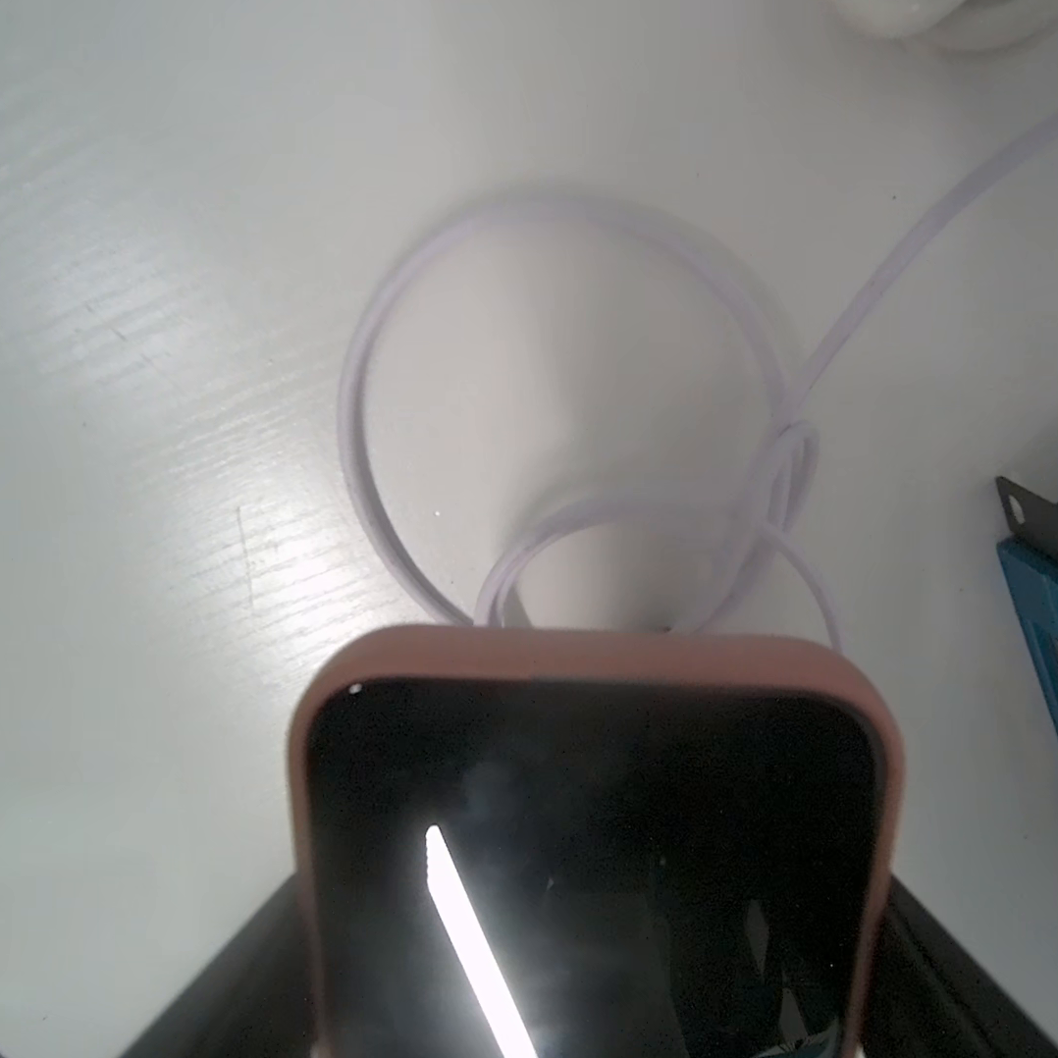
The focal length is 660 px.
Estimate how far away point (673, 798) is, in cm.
7.9
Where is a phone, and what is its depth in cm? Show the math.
Location: (596, 819)
Edges: (298, 869), (888, 869)
Span in pixels = 888 - 298 = 590 px
Real span ≈ 7.2 cm
Depth = focal length × real span / span in pixels = 660 × 7.2 / 590 = 8.1 cm
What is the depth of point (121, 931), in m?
0.218
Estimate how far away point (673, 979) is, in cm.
8.6
